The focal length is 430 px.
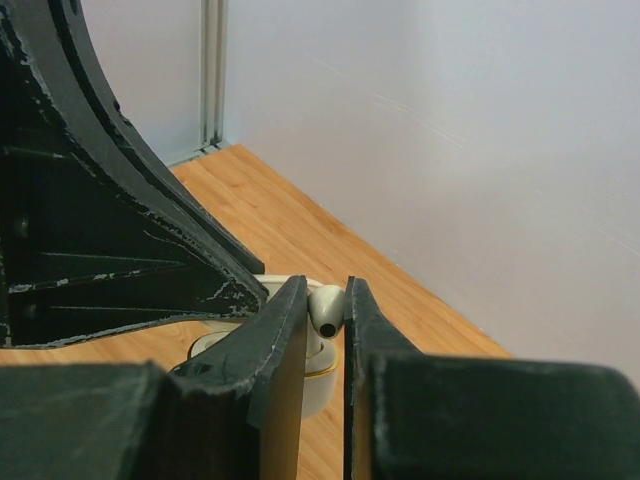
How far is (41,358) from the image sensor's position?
48.5 centimetres

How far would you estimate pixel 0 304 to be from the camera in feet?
0.375

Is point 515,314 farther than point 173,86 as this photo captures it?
No

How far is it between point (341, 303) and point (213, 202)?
2.060ft

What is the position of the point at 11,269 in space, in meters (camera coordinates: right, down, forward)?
(-0.078, 0.008, 0.111)

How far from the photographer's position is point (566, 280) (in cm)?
50.4

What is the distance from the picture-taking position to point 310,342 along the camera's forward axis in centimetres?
13.6

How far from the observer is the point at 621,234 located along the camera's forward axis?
1.446 ft

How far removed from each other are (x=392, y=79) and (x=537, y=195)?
231 millimetres

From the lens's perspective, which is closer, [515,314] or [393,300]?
[515,314]

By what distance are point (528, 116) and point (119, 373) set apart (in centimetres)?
50.7

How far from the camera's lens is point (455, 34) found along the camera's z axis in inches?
18.57

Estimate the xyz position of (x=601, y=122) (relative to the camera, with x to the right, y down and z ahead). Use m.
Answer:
(0.280, -0.117, 0.411)

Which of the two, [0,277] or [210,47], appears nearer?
[0,277]

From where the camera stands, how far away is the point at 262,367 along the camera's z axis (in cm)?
7.4

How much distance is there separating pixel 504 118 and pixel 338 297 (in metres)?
0.430

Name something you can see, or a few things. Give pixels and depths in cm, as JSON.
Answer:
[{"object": "white earbud", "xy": [325, 311], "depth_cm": 12.5}]

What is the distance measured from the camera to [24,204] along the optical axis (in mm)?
109
